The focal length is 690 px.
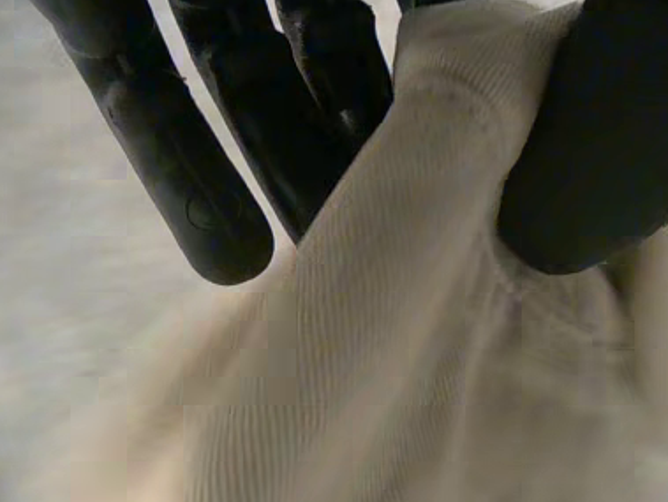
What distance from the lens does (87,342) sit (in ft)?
2.56

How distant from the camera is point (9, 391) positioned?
78.8 centimetres

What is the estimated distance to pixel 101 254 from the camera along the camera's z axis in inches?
33.36

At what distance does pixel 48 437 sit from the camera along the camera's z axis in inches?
29.02

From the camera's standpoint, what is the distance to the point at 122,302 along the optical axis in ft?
2.61
